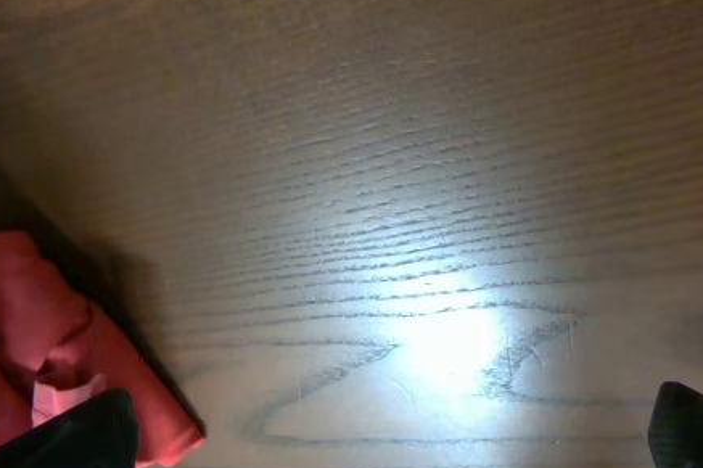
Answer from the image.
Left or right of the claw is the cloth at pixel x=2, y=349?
That's left.
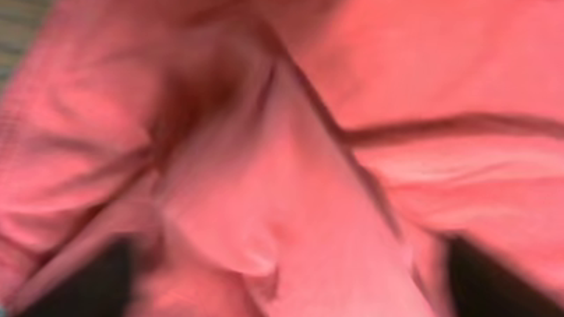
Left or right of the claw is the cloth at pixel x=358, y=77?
That's right.
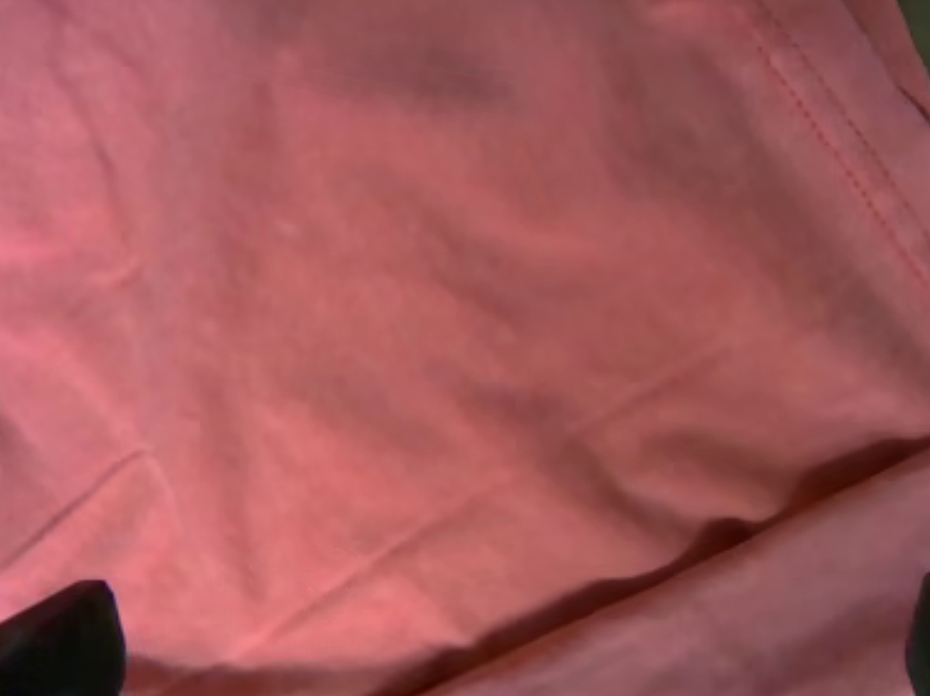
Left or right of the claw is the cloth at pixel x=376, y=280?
That's left.
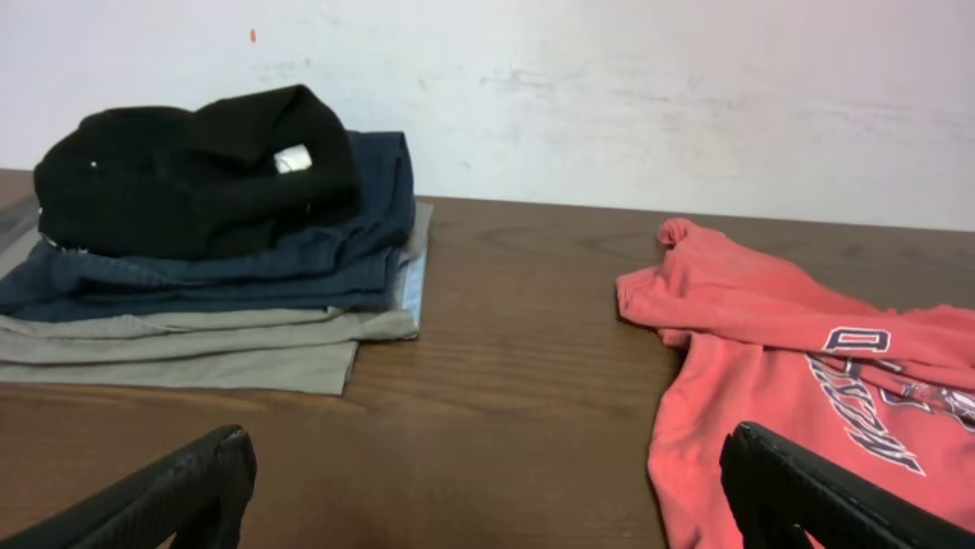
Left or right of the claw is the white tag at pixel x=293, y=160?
That's left.
